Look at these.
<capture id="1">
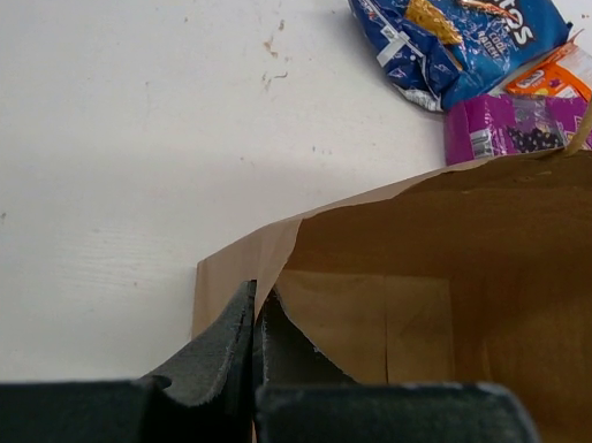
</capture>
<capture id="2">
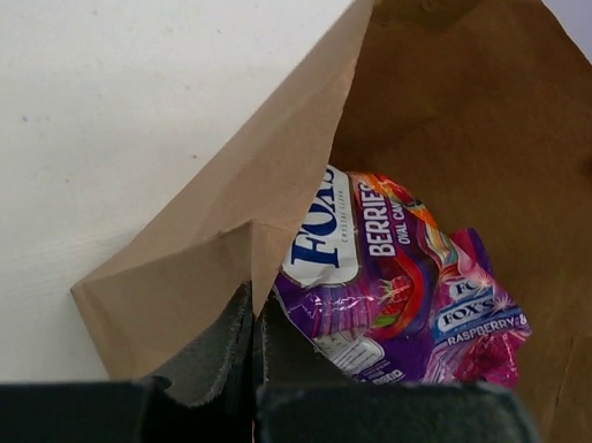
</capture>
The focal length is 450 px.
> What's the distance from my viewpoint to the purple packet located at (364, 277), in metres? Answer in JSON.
{"estimate_m": 0.172}
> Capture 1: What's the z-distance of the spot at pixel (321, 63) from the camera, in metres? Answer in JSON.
{"estimate_m": 0.506}
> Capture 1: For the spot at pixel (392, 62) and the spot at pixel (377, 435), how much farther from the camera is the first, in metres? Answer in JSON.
{"estimate_m": 0.457}
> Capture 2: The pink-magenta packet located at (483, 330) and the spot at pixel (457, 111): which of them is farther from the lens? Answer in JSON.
{"estimate": "spot at pixel (457, 111)"}
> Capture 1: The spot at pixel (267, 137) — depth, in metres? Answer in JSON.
{"estimate_m": 0.466}
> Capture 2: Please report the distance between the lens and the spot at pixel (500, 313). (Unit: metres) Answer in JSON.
{"estimate_m": 0.186}
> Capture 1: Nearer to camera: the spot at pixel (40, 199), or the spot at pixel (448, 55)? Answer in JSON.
{"estimate": "spot at pixel (40, 199)"}
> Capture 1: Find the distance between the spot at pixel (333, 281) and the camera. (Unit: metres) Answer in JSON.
{"estimate_m": 0.426}
